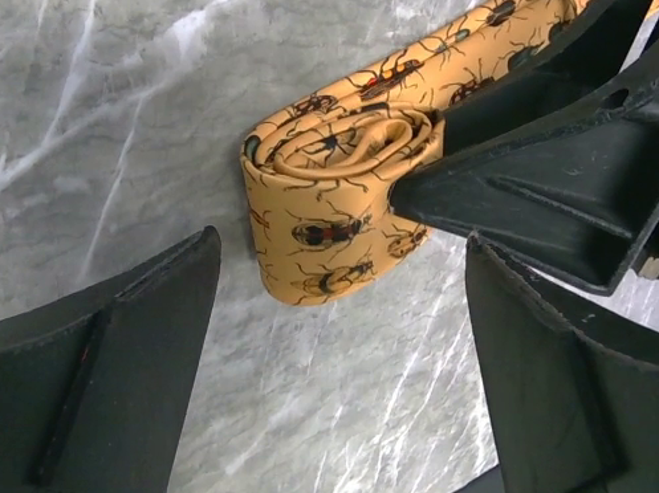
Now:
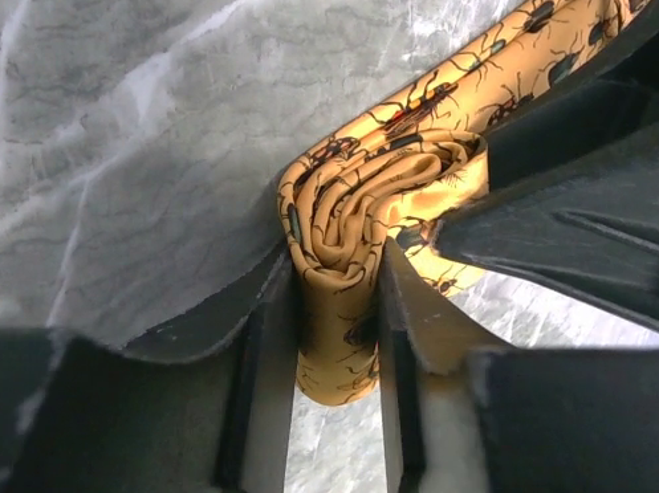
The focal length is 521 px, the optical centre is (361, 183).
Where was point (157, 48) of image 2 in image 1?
[196, 6]
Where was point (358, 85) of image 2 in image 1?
[349, 52]
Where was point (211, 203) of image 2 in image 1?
[230, 130]
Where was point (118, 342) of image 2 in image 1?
[155, 229]
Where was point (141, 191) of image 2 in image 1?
[178, 112]
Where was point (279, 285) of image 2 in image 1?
on the gripper
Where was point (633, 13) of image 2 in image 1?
hidden
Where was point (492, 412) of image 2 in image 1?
on the gripper
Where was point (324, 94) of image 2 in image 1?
[321, 56]
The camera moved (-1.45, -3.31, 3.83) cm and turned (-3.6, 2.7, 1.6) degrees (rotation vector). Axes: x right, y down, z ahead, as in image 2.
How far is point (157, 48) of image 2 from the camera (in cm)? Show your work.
Match in image 1: (196, 6)
Lens distortion: small
Corrected for the turn = (196, 6) rotated by (3.6, -2.7, -1.6) degrees = (159, -29)
Shift in y = -29 − 48 = -77 px
Pixels from centre = -29 − 183 = -212 px
Depth = (focal length × move down − pixels from centre × move ahead) / shift = (521 × (-3.31) − (-212) × 3.83) / (-77) = (-1724.51 − (-811.96)) / (-77) = -912.55 / (-77) = 11.9 cm
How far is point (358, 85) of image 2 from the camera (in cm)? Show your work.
Match in image 1: (349, 52)
Lens distortion: small
Corrected for the turn = (349, 52) rotated by (3.6, -2.7, -1.6) degrees = (320, 17)
Shift in y = 17 − 85 = -68 px
Pixels from centre = 17 − 183 = -166 px
Depth = (focal length × move down − pixels from centre × move ahead) / shift = (521 × (-3.31) − (-166) × 3.83) / (-68) = (-1724.51 − (-635.78)) / (-68) = -1088.73 / (-68) = 16.0 cm
